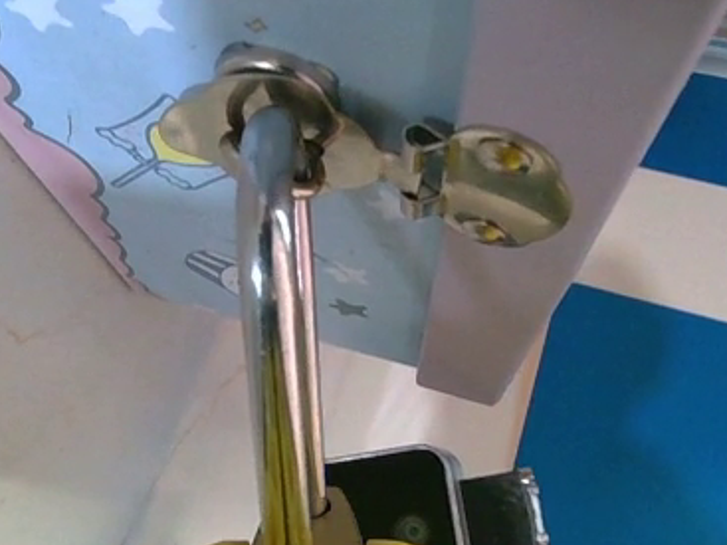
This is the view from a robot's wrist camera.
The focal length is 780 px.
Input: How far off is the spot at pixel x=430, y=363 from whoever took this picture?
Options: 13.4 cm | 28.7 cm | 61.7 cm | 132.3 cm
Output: 13.4 cm
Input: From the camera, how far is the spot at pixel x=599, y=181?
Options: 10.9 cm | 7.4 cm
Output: 7.4 cm
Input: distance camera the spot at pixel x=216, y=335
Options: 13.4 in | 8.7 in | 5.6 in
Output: 8.7 in
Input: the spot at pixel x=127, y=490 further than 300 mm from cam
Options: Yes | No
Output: No
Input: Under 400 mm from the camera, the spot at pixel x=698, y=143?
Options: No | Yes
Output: No
